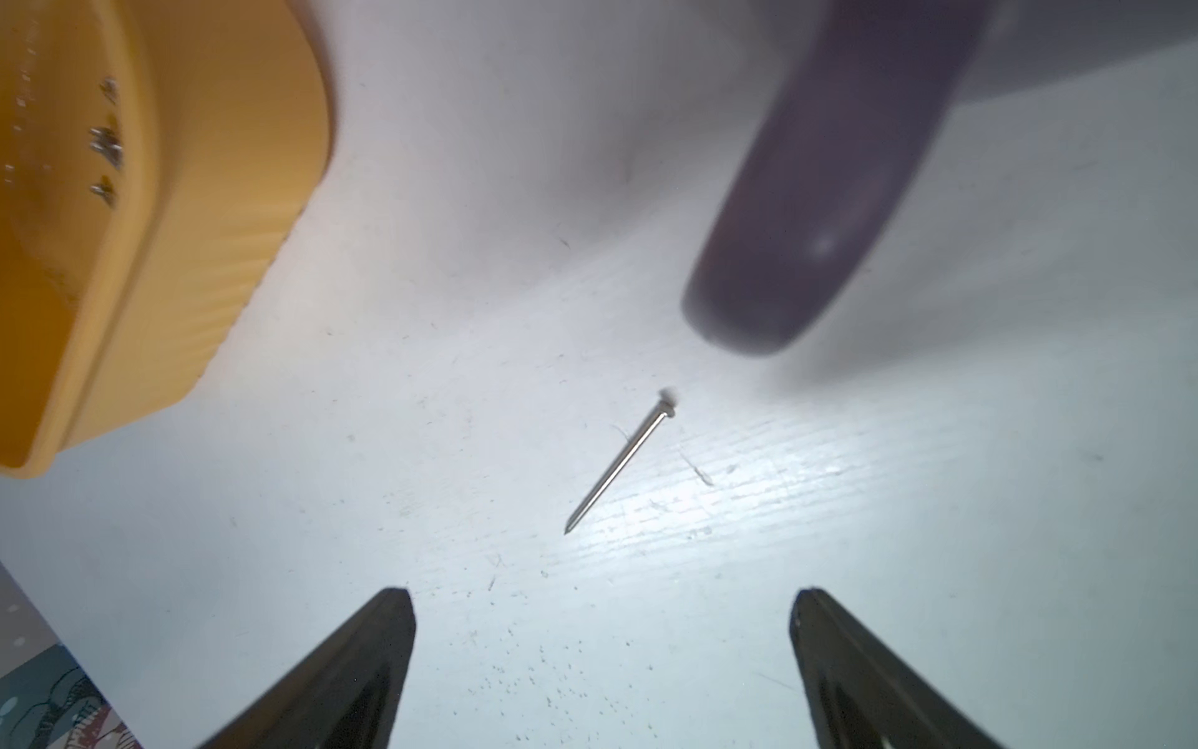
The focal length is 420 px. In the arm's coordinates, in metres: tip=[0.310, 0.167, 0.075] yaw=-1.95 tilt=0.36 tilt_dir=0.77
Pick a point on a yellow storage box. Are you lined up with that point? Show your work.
Yellow storage box: at (164, 115)
Going straight down, the gripper lands at: (662, 457)
Offset right in the picture ≈ -0.113 m
Offset up in the picture ≈ 0.099 m
Picture right, in the arm's axes = (cos(yaw), sin(yaw)) = (cos(-1.95), sin(-1.95)) = (-0.370, -0.929)
Picture up, in the arm's axes = (-sin(yaw), cos(yaw)) = (0.929, -0.370)
Move = offset right × picture right + offset up × picture up = -0.113 × (-0.370, -0.929) + 0.099 × (0.929, -0.370) = (0.134, 0.068) m
Goal = tip + move = (0.310, 0.167) + (0.134, 0.068) = (0.444, 0.235) m
Length of the move = √(0.134² + 0.068²) = 0.150 m
Lined up (within 0.02 m)? 0.150 ≥ 0.02, so no
